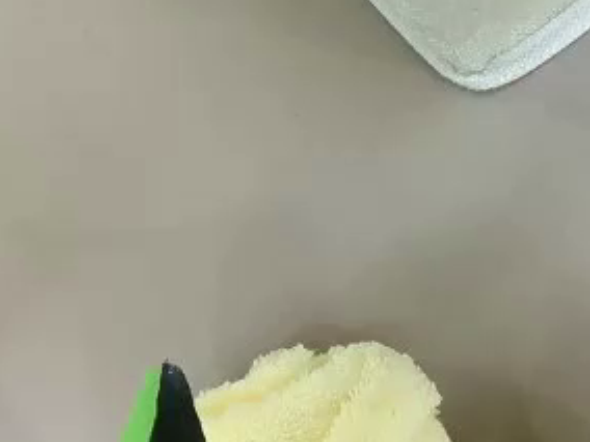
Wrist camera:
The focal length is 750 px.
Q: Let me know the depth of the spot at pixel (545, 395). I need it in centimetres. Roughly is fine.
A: 24 cm
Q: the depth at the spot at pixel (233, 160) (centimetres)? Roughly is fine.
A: 26 cm
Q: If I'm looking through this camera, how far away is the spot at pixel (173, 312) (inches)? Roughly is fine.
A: 11 in
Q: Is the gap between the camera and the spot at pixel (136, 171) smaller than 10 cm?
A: No
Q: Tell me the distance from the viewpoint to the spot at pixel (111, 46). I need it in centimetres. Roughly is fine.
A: 27 cm
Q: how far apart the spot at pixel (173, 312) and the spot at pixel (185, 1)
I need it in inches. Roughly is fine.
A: 4 in
